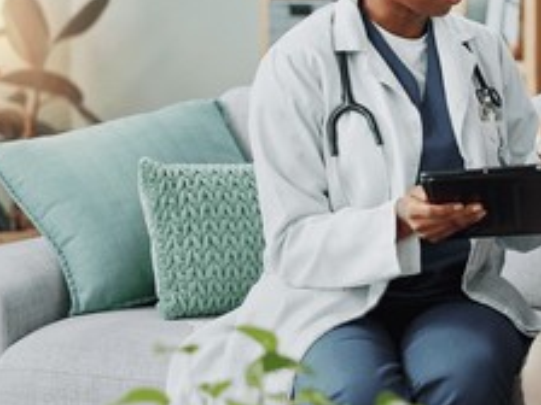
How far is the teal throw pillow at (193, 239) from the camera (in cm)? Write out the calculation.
Edge pixels: (200, 163), (200, 318)
Physical size ≈ 25.3 cm
Apparent size = 318 − 163 = 155 px
Focal length ≈ 3230 px
Depth = focal length × physical size / apparent size = 3230 × 25.3 / 155 = 527.2 cm
